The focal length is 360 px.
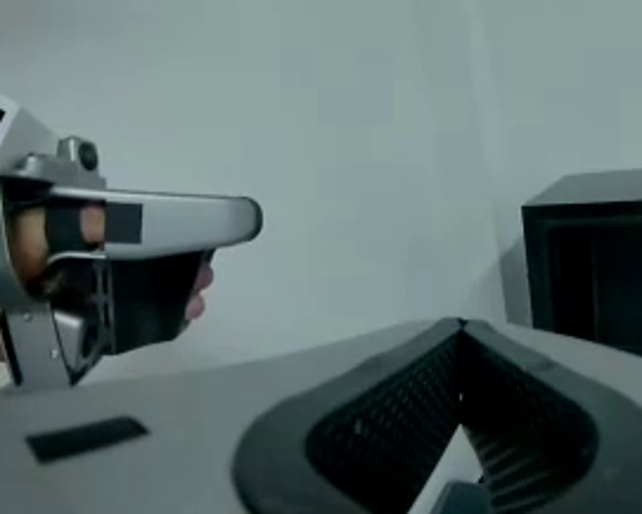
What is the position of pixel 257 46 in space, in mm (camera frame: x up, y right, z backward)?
(330, -126, -547)

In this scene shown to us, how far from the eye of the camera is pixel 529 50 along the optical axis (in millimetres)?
615

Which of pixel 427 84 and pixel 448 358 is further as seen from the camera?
pixel 427 84

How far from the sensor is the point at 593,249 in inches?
24.28

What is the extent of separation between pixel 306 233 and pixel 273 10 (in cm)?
39.0

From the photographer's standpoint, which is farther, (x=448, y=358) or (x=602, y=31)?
(x=602, y=31)

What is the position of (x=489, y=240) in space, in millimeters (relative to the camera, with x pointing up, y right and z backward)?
(26, 397, -810)

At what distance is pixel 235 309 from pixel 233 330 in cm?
3.1

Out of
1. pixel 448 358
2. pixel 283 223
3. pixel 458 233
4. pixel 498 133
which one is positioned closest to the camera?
pixel 448 358

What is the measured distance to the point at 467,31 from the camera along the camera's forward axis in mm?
676

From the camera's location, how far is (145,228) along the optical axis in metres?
0.19

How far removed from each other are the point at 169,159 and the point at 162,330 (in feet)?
1.07

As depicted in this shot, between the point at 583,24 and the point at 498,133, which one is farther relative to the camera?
the point at 498,133

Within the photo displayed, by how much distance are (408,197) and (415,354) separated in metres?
0.76

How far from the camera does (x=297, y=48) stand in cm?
59.1

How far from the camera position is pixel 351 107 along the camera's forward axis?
68.2 centimetres

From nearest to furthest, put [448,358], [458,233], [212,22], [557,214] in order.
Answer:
1. [448,358]
2. [557,214]
3. [212,22]
4. [458,233]

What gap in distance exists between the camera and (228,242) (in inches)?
8.08

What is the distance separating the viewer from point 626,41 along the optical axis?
45.0cm

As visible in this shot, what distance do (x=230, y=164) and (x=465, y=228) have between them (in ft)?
1.89

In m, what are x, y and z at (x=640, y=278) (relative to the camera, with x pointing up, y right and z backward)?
(-0.090, 0.637, -0.559)

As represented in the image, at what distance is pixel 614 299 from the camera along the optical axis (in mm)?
617

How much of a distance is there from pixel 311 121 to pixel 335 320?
36.6 cm
